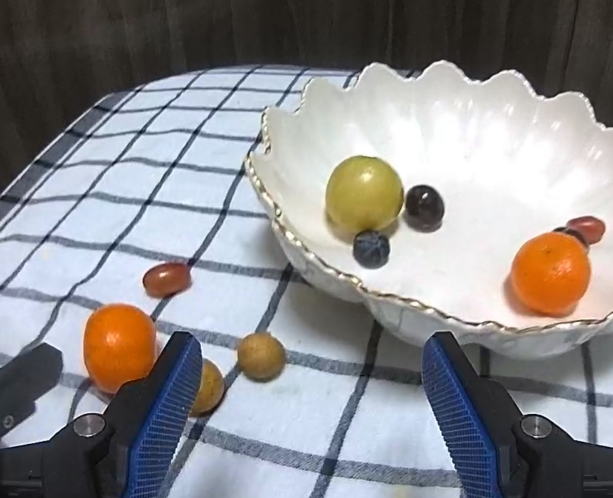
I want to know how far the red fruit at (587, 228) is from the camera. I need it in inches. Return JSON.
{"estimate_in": 9.8}
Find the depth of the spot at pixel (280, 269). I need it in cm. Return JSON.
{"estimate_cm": 26.6}
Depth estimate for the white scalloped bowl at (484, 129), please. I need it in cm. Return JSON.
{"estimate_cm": 33.8}
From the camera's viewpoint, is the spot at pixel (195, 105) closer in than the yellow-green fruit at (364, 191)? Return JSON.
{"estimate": false}
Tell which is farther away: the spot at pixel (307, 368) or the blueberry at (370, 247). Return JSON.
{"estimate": "blueberry at (370, 247)"}
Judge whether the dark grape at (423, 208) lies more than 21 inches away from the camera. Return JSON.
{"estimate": false}
